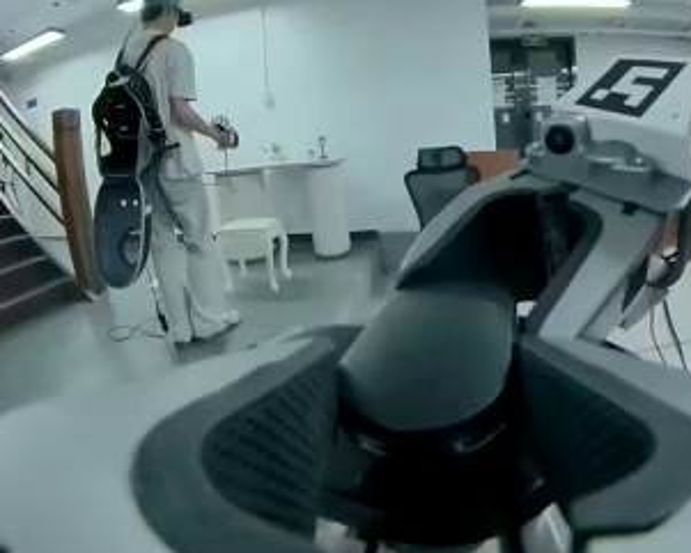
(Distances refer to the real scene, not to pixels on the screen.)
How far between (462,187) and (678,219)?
2.15 meters

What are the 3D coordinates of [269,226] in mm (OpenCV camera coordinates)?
(-483, -305, 2207)

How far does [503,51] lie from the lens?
158.42 inches

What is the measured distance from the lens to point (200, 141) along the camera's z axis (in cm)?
311.1

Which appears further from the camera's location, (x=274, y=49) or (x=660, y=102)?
(x=274, y=49)

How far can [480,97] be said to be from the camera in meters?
2.37

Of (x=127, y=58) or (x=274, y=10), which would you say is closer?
(x=127, y=58)

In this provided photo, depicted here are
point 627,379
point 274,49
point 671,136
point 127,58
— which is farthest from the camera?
point 274,49

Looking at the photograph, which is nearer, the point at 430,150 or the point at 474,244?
the point at 474,244

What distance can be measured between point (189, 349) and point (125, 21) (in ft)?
11.32

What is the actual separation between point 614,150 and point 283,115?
9.981ft

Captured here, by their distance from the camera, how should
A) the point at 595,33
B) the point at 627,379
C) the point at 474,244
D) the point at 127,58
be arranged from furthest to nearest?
the point at 595,33 → the point at 127,58 → the point at 474,244 → the point at 627,379

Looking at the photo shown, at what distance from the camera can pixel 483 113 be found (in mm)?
2416

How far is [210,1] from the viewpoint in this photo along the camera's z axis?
2.52 m

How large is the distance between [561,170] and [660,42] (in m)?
6.23

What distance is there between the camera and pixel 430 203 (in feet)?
6.87

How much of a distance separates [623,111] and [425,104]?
2.74 metres

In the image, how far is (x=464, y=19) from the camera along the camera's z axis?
212.2 centimetres

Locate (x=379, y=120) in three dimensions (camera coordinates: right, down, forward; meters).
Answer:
(0.252, -1.266, 2.618)

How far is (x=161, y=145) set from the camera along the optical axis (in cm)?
141.7

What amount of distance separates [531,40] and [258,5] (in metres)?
4.05

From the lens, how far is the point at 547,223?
165 millimetres

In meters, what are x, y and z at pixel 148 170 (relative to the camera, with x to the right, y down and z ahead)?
(-0.919, -0.428, 1.483)
